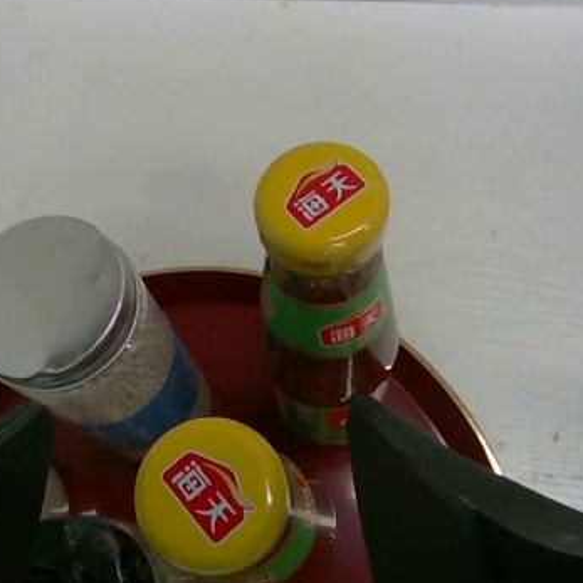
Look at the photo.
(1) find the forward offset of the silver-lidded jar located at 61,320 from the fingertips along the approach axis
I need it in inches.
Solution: Around 2 inches
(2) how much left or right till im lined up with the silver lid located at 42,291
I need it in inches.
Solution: Left by 2 inches
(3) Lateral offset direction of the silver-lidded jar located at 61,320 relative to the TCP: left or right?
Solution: Left
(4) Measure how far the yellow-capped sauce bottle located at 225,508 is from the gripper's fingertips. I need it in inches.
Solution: Around 1 inch
